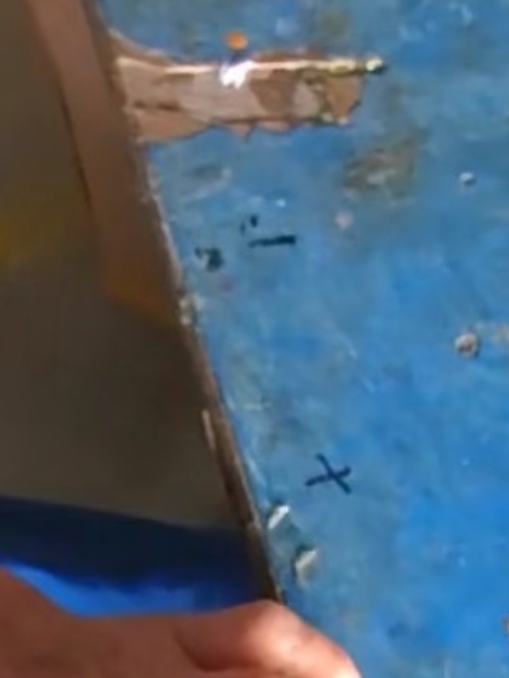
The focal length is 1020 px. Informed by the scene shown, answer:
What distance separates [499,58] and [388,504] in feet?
0.541

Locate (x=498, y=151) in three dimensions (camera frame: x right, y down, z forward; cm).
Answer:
(7.6, -5.8, 32.4)

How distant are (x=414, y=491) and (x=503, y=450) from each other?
28 mm

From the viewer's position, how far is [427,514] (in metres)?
0.260

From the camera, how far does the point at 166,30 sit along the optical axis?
1.138ft

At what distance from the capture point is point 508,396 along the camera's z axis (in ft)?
0.913

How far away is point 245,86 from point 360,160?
1.83 inches

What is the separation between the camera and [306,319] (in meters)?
0.291

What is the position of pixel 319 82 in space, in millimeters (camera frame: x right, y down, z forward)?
(21, -80, 339)

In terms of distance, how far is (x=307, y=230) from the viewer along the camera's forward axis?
308 mm

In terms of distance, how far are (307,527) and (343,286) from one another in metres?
0.075

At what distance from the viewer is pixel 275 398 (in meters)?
0.277

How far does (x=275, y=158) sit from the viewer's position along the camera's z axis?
0.321 metres

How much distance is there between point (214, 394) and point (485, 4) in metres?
0.175

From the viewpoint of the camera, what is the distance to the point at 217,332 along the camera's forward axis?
28.8cm

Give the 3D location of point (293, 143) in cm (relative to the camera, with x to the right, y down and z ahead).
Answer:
(1.3, -5.9, 32.5)

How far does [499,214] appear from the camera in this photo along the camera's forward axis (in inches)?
12.27

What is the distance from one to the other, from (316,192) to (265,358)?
0.197 ft
